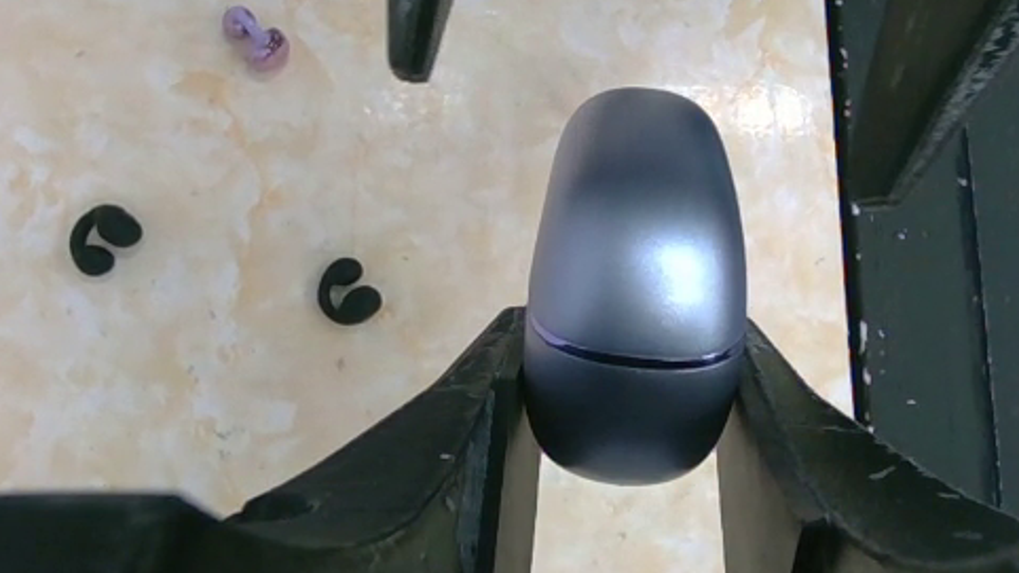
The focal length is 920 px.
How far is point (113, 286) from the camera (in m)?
0.349
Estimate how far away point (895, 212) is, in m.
0.431
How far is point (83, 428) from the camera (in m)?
0.339
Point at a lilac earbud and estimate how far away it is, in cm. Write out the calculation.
Pixel: (265, 53)
Edges: (227, 9), (282, 64)
Span in the image = √((282 - 227)² + (64 - 9)²) = 78 px
Real span ≈ 2.9 cm
Depth = focal length × real span / span in the image = 920 × 2.9 / 78 = 34.2 cm
